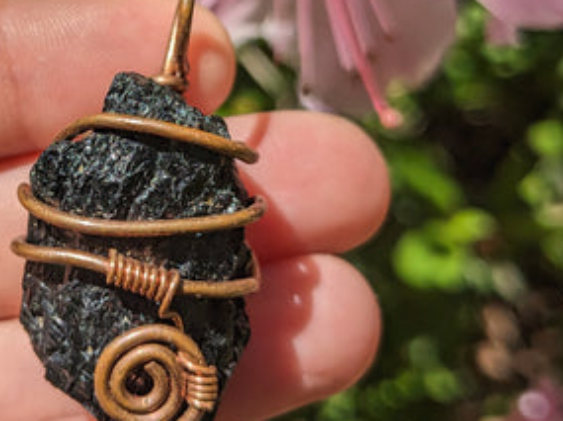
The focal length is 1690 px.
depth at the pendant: 17.7 centimetres.
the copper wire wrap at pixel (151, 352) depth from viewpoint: 17.7 centimetres.
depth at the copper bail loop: 18.4 centimetres.
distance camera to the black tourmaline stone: 17.7 centimetres.
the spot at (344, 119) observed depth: 20.9 centimetres.
